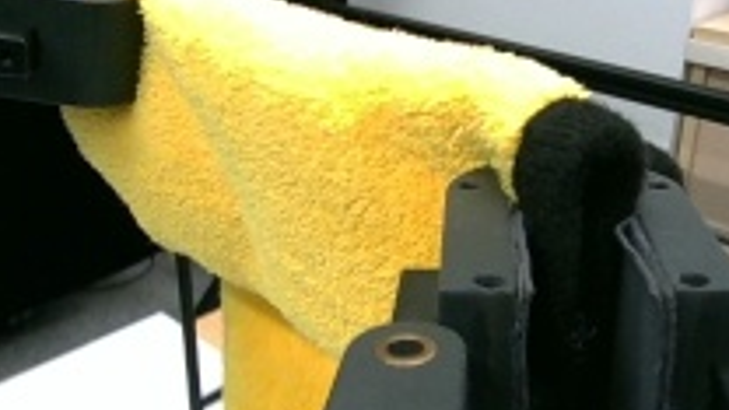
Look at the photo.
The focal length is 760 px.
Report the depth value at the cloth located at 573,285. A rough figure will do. 0.09 m
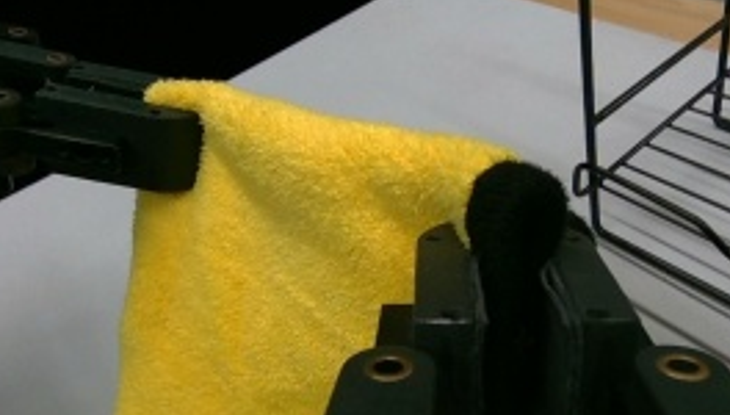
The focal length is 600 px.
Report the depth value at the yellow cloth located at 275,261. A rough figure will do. 0.17 m
